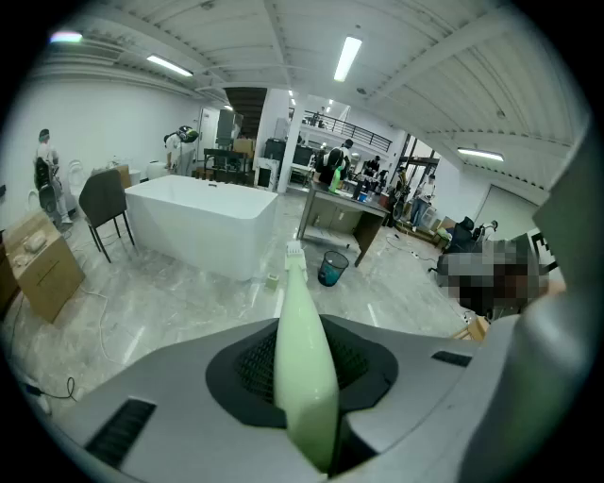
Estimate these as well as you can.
Query: Can you tell how far point column 252, row 245 is from the camera? Answer in feet. No need to be exact. Return JSON.
Result: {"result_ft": 3}
Query: I want to know how far point column 219, row 157 is from point column 232, row 176. Answer in feet. No need to be exact. Return JSON.
Result: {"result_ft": 2}
Query: Point to the bathtub, then give the depth in feet. Return JSON.
Result: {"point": [198, 222], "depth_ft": 3}
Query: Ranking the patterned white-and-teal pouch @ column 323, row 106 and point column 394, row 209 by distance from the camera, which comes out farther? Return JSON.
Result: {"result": null}
